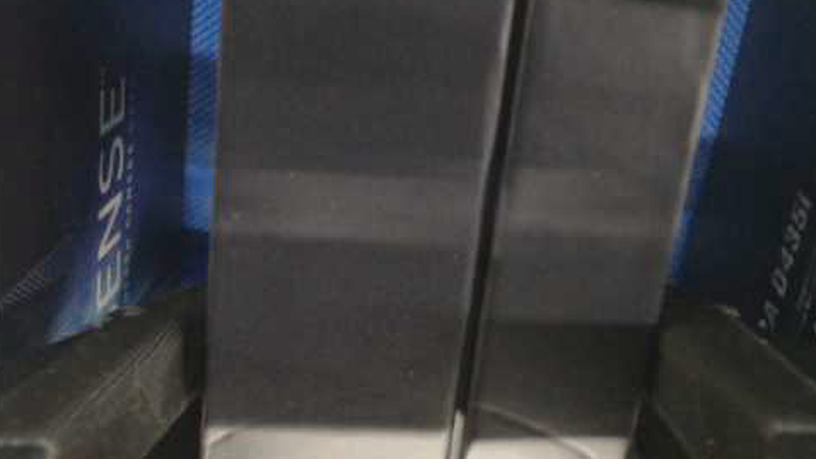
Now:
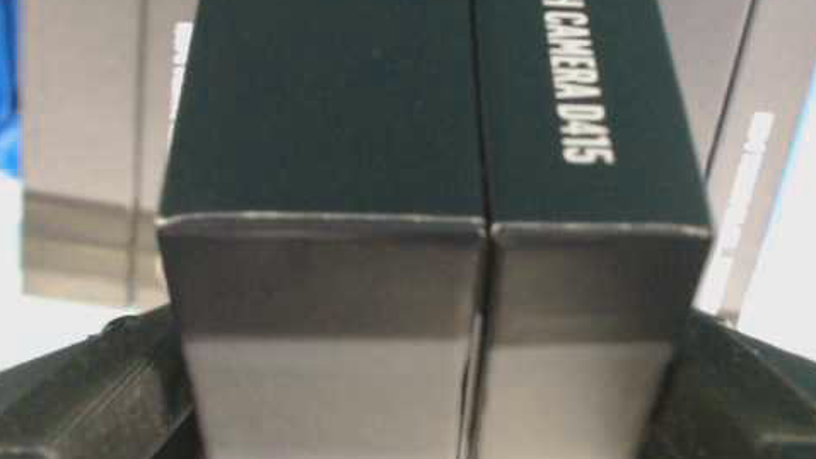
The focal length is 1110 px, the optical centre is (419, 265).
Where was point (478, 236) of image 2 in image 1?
moved
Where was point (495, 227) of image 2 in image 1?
moved
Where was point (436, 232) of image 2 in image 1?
moved
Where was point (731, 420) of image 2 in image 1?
on the gripper
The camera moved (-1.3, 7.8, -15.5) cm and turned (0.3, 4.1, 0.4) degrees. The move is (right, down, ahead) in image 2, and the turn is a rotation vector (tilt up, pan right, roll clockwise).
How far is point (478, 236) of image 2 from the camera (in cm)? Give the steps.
Same point in image 1: it moved, so can't triangulate
Depth by eye ~ 9.0 cm
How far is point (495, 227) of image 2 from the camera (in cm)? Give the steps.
Same point in image 1: it moved, so can't triangulate
Depth by eye ~ 9.0 cm
